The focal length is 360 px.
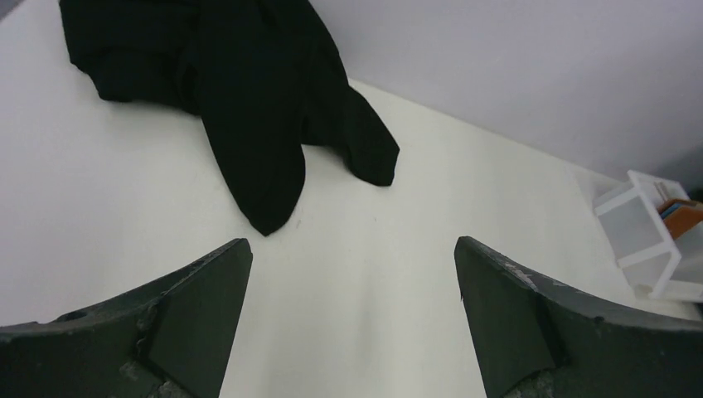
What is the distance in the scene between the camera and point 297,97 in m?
0.385

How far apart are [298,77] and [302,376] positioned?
0.964 ft

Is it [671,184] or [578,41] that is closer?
[578,41]

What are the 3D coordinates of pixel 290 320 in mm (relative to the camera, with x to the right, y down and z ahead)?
(-59, 107, 319)

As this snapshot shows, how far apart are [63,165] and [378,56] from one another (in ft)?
1.230

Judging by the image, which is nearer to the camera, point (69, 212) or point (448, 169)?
point (69, 212)

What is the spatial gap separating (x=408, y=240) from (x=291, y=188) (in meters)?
0.145

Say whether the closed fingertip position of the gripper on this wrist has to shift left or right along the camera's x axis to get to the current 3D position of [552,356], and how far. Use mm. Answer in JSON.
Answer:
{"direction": "right", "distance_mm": 44}

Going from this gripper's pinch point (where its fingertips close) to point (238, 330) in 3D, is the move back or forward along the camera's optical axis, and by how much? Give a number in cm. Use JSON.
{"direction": "forward", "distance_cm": 14.9}

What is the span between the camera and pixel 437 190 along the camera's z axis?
0.471 meters

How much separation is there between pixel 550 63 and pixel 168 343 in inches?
21.27

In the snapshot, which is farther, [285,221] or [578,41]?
[578,41]

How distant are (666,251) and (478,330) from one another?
0.519 meters

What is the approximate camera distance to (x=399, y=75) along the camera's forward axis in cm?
50.9

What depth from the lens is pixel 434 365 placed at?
0.347 m

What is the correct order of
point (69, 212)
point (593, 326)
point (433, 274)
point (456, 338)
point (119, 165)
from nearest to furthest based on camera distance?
point (593, 326)
point (69, 212)
point (119, 165)
point (456, 338)
point (433, 274)

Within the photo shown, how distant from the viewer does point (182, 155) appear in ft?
1.180

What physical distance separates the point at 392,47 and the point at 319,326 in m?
0.359

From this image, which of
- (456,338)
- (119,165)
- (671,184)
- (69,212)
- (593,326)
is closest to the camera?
(593,326)

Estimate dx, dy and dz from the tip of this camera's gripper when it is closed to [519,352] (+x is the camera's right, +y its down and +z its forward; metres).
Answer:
(0.044, 0.021, -0.058)

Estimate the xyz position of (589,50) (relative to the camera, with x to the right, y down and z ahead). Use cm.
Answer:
(29.8, -19.3, 45.5)

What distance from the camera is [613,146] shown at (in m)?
0.595

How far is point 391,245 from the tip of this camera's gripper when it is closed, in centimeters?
25.6

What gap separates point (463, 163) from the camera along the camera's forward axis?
1.702 ft

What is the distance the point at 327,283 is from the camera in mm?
349

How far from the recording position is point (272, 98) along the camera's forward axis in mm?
363

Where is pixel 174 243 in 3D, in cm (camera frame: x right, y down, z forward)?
(-16.1, 3.8, 31.5)
